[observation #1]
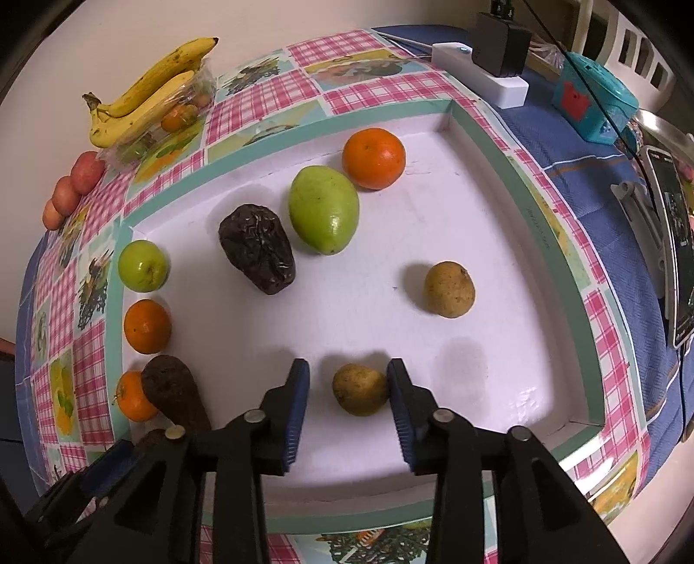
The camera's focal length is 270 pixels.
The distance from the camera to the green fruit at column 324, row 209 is 12.4 cm.
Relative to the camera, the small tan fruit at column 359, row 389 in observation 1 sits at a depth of 10.5 cm.
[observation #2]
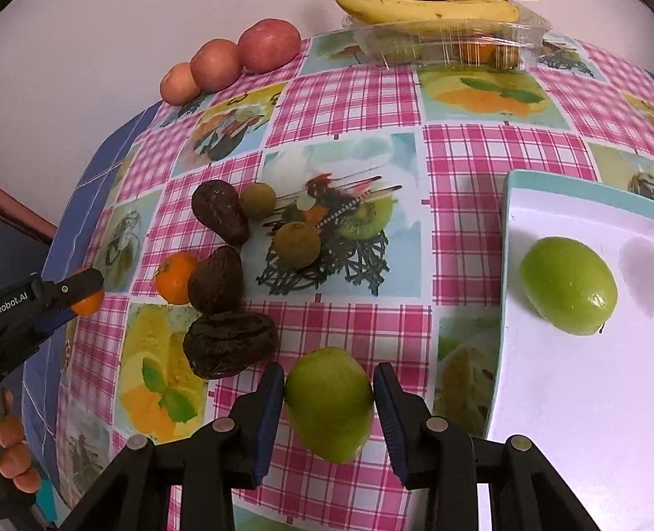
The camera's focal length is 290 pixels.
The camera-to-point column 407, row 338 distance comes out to 13.6 cm.
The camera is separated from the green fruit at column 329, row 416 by 9.5 cm.
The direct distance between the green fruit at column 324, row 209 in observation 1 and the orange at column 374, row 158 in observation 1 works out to 4.5 cm.
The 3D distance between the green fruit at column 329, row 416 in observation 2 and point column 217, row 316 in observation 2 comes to 8.6 cm.
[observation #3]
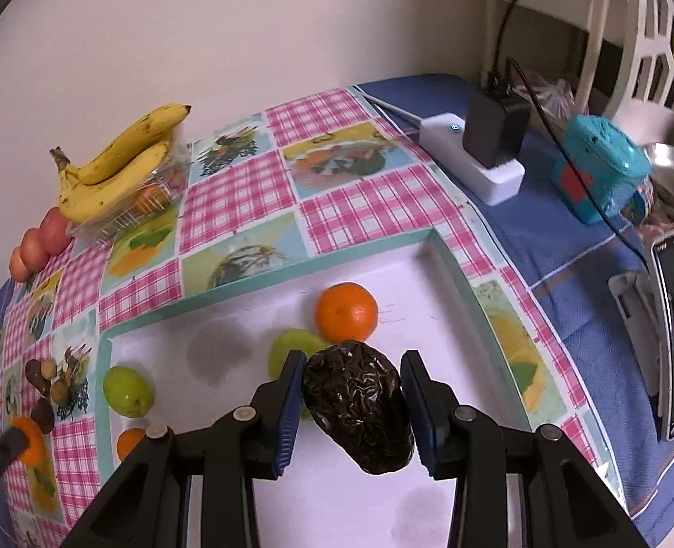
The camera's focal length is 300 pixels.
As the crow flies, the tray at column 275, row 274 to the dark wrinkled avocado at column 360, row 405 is 12.4 cm.
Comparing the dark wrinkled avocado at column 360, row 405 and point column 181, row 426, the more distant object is point column 181, row 426.
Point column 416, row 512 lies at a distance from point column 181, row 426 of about 17.0 cm.
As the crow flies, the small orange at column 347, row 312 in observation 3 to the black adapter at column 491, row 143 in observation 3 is 17.9 cm.
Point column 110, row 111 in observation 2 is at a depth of 44.0 cm.
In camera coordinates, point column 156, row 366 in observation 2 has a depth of 18.2 cm.
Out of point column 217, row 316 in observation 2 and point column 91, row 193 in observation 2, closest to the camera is point column 217, row 316 in observation 2.
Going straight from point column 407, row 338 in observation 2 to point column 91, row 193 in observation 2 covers 56.2 cm.
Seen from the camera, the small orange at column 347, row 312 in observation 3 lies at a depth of 16.8 cm.
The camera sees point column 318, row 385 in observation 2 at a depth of 9.8 cm.
